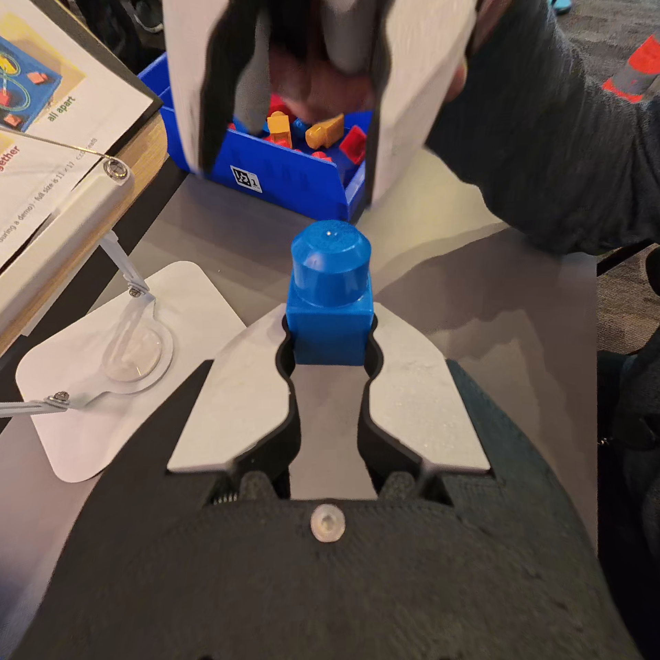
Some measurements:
> What's the z-distance of the blue block at 330,303 from the camera? [cm]
about 9.6 centimeters
> Camera-to-grey counter at 482,321 range? [cm]
about 32.1 centimeters
> What's the camera depth reading for pixel 11,473? [cm]
about 27.1 centimeters
> Check which of pixel 35,108 and pixel 642,514 is farther from the camera.
pixel 642,514
> Distance of pixel 457,215 from the lens? [cm]
about 37.6 centimeters
> What depth would a depth sensor at the camera report for pixel 99,406? [cm]
about 28.9 centimeters
> What margin of depth does pixel 311,134 have over pixel 640,483? [cm]
about 14.4 centimeters
> What's the straight distance from the grey counter at 482,321 over to the blue block at 330,303? [cm]
about 28.7 centimeters
